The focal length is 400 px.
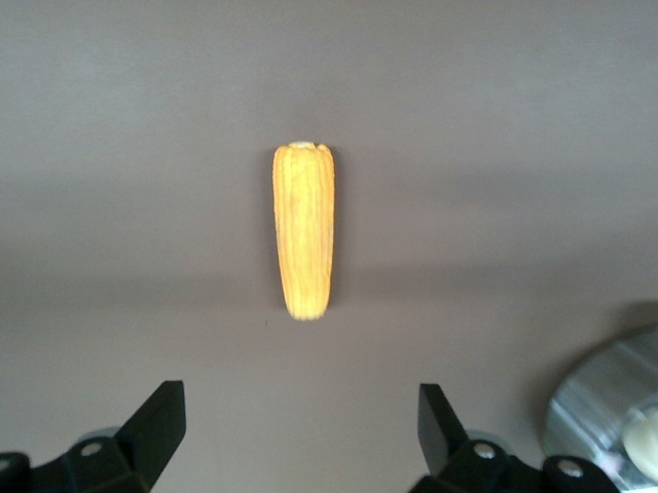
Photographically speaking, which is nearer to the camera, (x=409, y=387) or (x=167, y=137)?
(x=167, y=137)

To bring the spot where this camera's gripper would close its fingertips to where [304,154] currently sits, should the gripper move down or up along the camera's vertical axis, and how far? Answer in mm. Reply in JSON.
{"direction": "up", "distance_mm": 133}

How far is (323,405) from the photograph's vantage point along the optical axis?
43.1 centimetres

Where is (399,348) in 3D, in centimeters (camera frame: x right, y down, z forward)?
(7.0, 10.4, 41.1)

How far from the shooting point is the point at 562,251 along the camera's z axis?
0.382m

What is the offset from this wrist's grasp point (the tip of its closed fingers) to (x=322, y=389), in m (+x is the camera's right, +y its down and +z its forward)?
(0.001, 0.092, 0.261)

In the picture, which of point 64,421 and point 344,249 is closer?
point 344,249

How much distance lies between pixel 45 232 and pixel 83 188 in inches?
2.35

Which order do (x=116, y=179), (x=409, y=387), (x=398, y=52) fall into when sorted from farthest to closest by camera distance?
(x=409, y=387) > (x=116, y=179) > (x=398, y=52)

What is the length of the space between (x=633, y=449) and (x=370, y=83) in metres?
0.472

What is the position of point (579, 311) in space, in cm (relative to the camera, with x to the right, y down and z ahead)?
(25.2, 6.5, 40.2)

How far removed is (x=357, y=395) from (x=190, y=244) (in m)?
0.235

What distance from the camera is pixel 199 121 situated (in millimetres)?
342

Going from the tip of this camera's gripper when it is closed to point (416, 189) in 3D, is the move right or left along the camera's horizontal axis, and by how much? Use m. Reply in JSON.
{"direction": "right", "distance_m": 0.088}

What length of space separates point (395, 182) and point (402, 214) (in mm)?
31

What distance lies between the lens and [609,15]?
0.322m

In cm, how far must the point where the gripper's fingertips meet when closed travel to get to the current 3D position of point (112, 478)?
8.1

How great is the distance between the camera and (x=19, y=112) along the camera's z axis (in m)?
0.338

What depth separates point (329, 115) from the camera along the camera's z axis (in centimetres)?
34.2

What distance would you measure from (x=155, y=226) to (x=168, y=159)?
64 millimetres

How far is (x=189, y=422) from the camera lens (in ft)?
1.430

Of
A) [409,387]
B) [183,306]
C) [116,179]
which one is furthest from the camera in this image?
[409,387]

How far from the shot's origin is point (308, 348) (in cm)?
41.0

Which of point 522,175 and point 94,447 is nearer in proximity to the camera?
point 94,447

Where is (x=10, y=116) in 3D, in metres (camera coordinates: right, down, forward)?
(-0.275, -0.113, 0.338)

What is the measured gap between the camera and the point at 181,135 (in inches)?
13.59

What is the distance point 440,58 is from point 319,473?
454 millimetres
